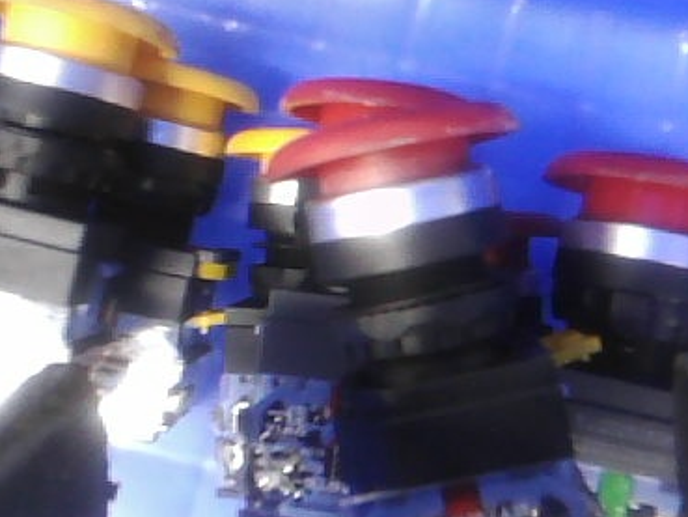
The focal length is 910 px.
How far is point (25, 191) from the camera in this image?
0.548 feet

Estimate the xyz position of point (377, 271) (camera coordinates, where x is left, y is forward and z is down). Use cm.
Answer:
(-0.5, 13.1, 0.2)

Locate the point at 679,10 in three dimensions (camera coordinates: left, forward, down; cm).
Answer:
(-7.9, 21.1, -5.9)

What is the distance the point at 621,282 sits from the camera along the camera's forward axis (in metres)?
0.157

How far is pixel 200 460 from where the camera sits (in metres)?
0.217

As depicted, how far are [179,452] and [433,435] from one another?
106 millimetres

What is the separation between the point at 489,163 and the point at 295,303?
0.247ft

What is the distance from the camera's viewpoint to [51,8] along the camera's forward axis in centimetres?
16.3

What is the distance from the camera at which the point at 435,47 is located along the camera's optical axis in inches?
8.56

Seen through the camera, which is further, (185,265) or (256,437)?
(185,265)

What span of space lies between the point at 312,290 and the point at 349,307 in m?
0.027

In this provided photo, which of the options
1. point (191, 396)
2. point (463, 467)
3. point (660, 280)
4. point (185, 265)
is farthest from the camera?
point (191, 396)

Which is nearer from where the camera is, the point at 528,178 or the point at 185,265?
the point at 185,265

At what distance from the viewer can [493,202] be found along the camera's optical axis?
13.4 centimetres

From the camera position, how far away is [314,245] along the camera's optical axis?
136mm

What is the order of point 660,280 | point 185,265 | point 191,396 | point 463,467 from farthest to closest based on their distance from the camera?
point 191,396 → point 185,265 → point 660,280 → point 463,467

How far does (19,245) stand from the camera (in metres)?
0.164

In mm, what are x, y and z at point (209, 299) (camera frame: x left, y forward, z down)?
(29, 202, 9)

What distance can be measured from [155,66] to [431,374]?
89 mm

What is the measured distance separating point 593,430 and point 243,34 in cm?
12.6

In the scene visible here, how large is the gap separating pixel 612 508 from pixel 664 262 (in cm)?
4.2

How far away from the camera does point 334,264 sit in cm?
13.4

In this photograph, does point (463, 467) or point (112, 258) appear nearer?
point (463, 467)
